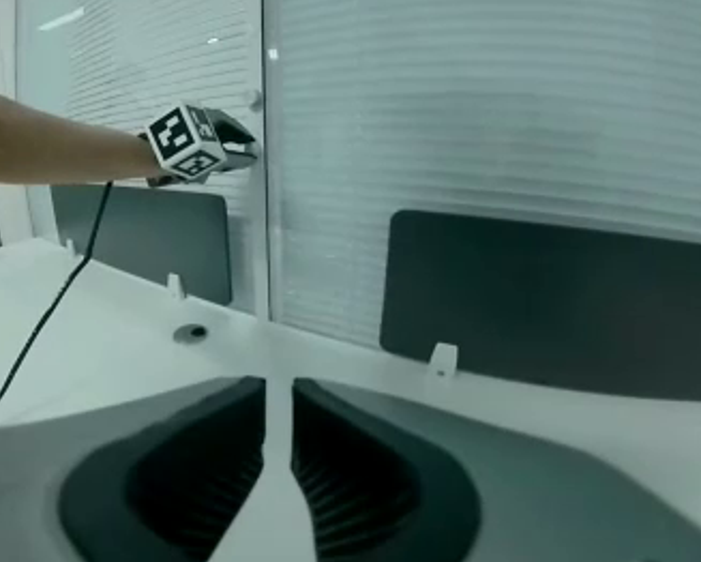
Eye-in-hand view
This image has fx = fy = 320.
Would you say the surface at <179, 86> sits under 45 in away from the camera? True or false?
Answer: true
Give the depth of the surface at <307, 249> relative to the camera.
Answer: about 22.5 in
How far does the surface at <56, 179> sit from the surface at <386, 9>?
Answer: about 20.1 in
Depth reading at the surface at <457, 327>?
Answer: about 19.7 in
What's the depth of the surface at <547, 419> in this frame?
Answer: about 17.1 in
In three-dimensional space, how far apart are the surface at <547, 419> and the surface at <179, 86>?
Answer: about 33.9 in
